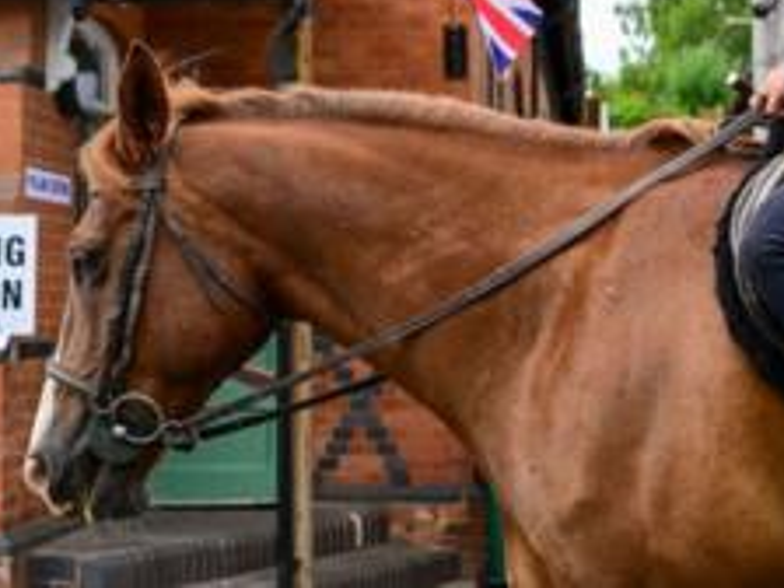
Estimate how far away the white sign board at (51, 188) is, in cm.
897.7
